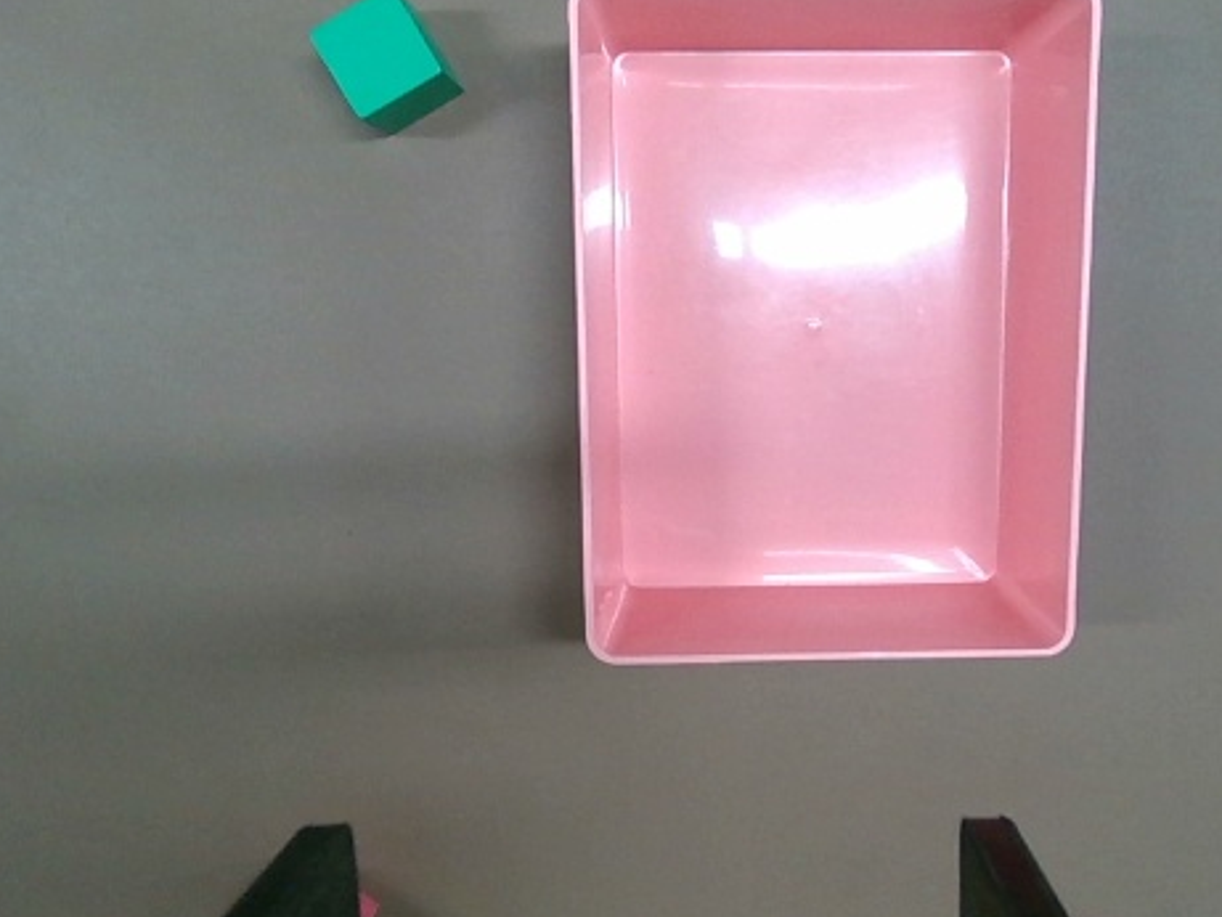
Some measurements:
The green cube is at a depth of 20 inches.
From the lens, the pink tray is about 22 inches away.
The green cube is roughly 2 inches across.
